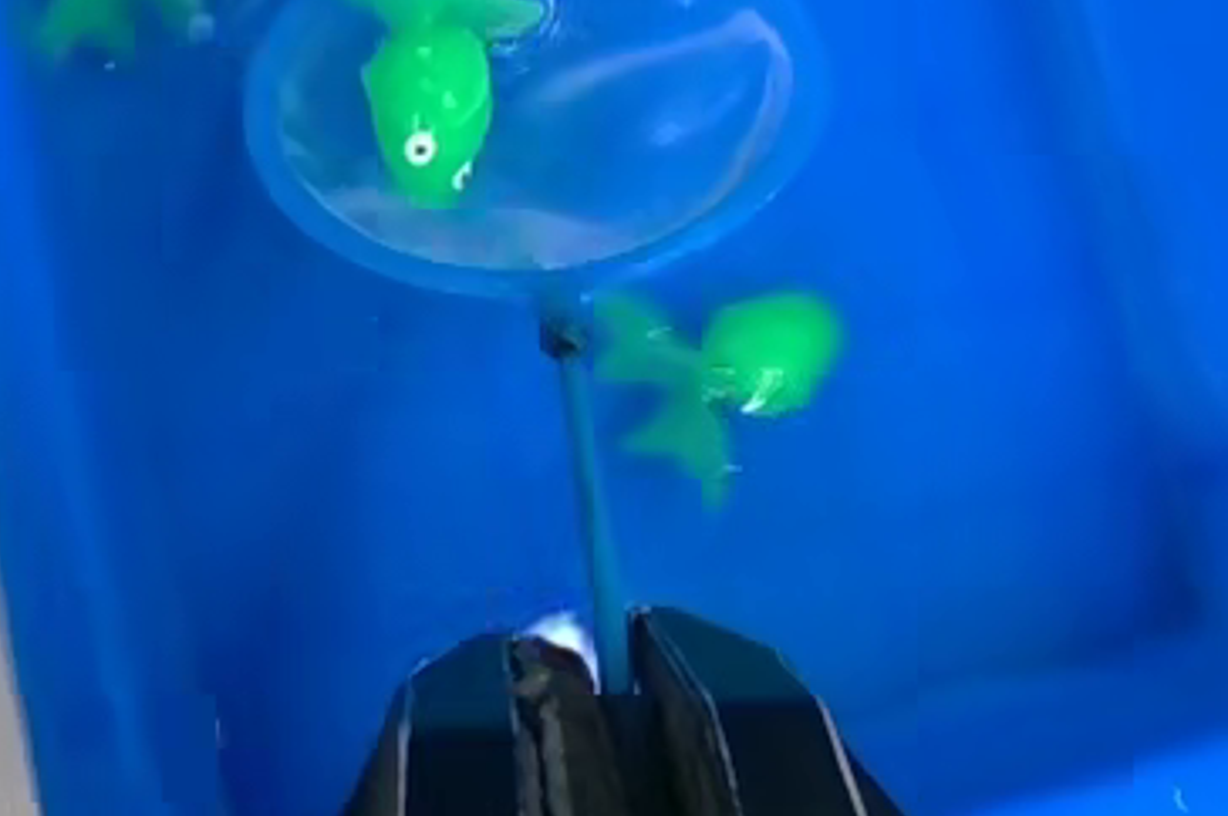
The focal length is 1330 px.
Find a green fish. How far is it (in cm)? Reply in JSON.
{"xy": [767, 348], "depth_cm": 19.8}
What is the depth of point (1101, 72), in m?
0.226
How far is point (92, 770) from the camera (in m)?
0.119
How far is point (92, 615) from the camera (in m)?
0.122
